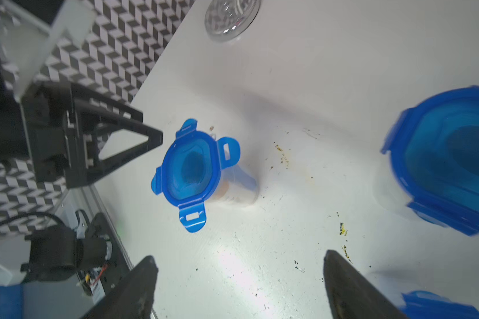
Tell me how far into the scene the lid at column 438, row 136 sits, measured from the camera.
About 144 mm.
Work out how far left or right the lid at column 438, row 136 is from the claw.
Close to 156 mm to the right.
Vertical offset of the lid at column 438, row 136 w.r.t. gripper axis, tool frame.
It's 36 mm up.
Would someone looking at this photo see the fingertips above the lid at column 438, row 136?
No.
